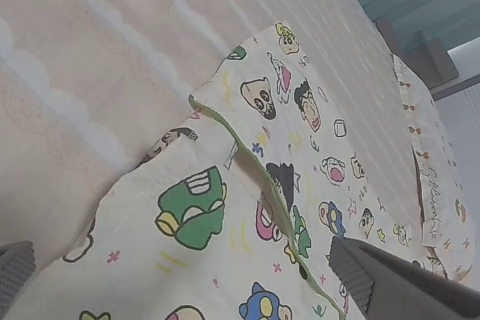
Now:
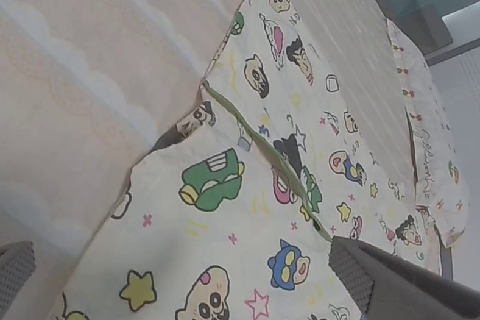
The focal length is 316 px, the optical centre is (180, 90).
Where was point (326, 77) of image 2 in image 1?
[333, 121]
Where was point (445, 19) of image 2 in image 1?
[451, 53]
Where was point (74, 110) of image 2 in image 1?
[73, 167]
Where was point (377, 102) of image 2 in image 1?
[384, 142]
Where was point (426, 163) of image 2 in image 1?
[433, 202]
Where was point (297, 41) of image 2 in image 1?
[305, 84]
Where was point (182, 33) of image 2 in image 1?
[187, 82]
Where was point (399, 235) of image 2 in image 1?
hidden
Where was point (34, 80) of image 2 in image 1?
[32, 136]
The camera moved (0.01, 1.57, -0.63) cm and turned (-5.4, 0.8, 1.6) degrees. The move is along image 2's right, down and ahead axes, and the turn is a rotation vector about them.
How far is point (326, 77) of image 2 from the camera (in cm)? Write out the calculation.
Match in image 1: (333, 121)
Lens distortion: too large to triangulate
Estimated depth: about 38.6 cm
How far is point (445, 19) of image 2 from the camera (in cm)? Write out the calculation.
Match in image 1: (451, 53)
Lens distortion: too large to triangulate
Estimated depth: about 135.5 cm
